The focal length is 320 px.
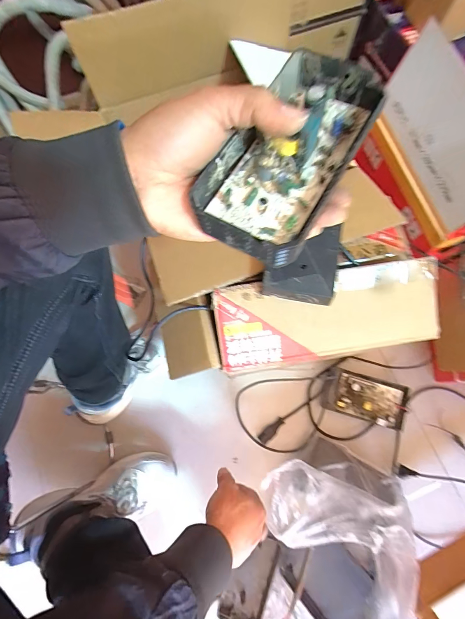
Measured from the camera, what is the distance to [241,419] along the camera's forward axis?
69.7cm

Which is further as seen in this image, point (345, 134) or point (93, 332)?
point (93, 332)

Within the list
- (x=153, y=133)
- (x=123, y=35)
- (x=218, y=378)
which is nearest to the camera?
(x=153, y=133)

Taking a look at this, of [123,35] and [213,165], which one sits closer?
[213,165]

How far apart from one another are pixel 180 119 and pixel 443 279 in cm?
53.0

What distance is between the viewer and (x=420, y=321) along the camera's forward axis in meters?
0.45

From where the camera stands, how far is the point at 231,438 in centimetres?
69.2

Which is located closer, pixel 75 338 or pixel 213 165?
pixel 213 165

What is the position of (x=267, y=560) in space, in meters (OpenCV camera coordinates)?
(0.068, 0.484, 0.617)

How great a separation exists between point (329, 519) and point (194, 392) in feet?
1.19

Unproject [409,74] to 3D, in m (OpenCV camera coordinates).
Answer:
(0.274, -0.364, 0.497)

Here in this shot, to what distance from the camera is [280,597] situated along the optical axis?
1.944ft

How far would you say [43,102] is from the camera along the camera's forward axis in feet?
2.43

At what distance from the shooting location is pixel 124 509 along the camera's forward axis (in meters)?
0.55

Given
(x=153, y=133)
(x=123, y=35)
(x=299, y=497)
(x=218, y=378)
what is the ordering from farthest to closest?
(x=218, y=378) > (x=299, y=497) > (x=123, y=35) > (x=153, y=133)

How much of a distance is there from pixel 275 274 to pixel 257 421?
39.9 centimetres

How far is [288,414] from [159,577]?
1.480ft

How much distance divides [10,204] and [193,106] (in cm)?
12.7

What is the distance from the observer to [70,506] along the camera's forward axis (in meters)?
0.52

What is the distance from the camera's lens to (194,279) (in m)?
0.45

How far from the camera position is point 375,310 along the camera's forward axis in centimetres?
45.1

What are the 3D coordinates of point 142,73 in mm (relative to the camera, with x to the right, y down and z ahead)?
(-151, -395, 536)

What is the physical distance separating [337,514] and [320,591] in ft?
0.96
